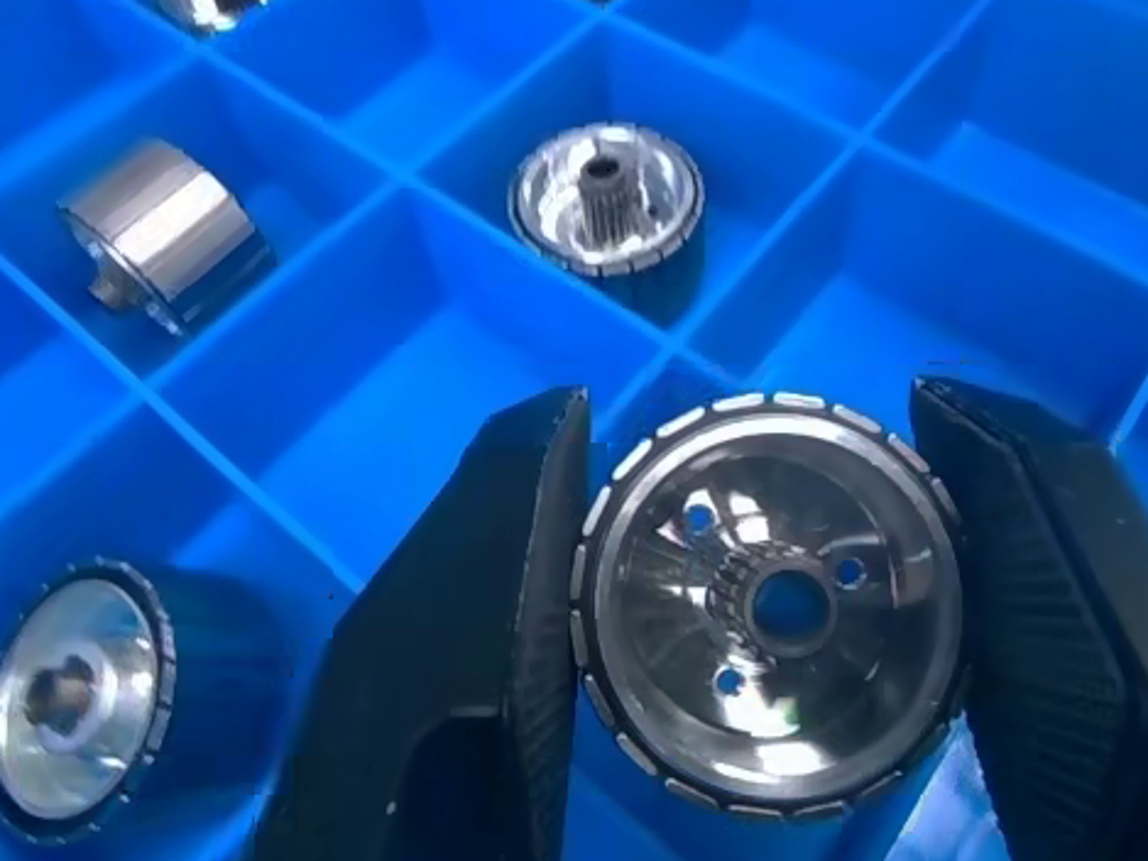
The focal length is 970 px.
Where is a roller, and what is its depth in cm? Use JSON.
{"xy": [764, 595], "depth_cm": 8.2}
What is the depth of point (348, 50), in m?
0.205
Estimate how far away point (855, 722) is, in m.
0.080
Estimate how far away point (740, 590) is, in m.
0.082
